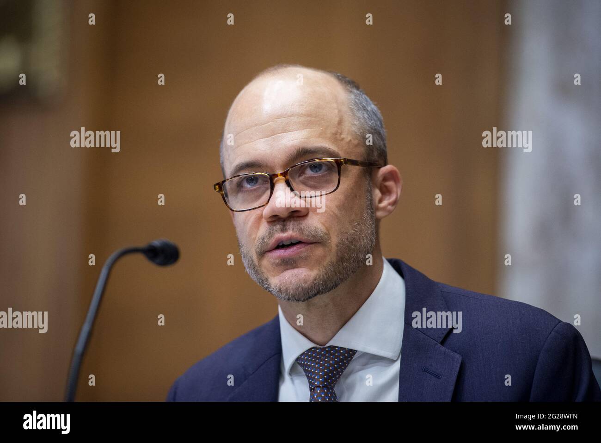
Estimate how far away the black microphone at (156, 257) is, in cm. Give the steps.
Edges: (178, 246), (64, 399)
Physical span across the line of sight ≈ 17.3 cm
Span in pixels = √((178 - 64)² + (399 - 246)²) = 191 px
Focal length ≈ 2030 px
Depth = focal length × physical span / span in pixels = 2030 × 17.3 / 191 = 183.9 cm
